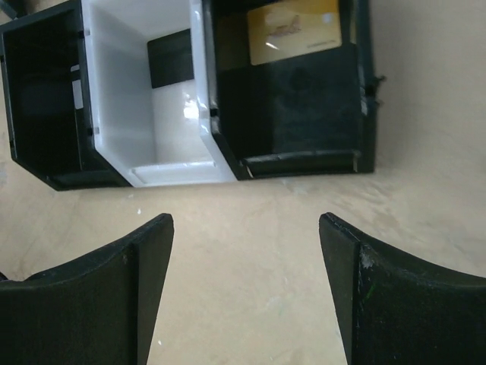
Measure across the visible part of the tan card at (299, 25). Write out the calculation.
Physical size ≈ 8.6 cm
Edges: (249, 37), (339, 17)
Apparent size = √((339 − 249)² + (37 − 17)²) = 92 px
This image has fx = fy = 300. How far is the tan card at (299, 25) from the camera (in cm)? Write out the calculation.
Depth = focal length × physical size / apparent size = 300 × 8.6 / 92 = 28.0 cm
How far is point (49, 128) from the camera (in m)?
0.349
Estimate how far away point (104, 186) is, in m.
0.337
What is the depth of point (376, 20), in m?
0.257
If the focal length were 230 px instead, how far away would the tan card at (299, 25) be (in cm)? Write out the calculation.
Depth = focal length × physical size / apparent size = 230 × 8.6 / 92 = 21.5 cm
